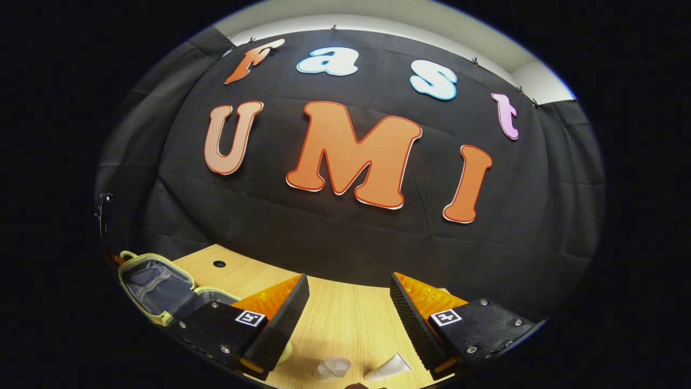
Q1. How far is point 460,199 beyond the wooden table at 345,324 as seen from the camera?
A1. 0.117 m

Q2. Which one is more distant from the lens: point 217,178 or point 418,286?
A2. point 217,178

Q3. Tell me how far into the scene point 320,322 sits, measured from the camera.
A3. 0.374 m

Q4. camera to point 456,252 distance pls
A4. 0.539 m

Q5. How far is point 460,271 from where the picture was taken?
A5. 0.557 m

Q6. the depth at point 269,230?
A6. 0.548 m

